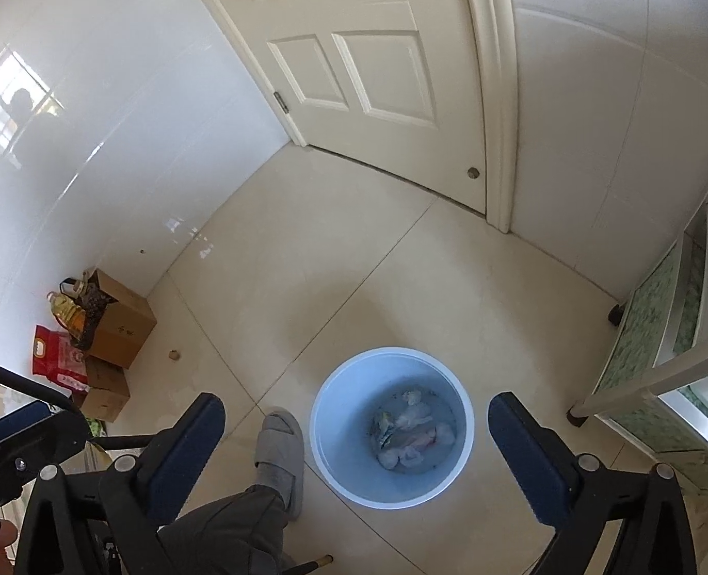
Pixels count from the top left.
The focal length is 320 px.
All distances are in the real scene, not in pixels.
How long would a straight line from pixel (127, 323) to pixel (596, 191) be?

approx. 147 cm

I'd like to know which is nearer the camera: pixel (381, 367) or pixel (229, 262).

pixel (381, 367)

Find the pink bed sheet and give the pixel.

not in this picture

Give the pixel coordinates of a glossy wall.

(103, 181)

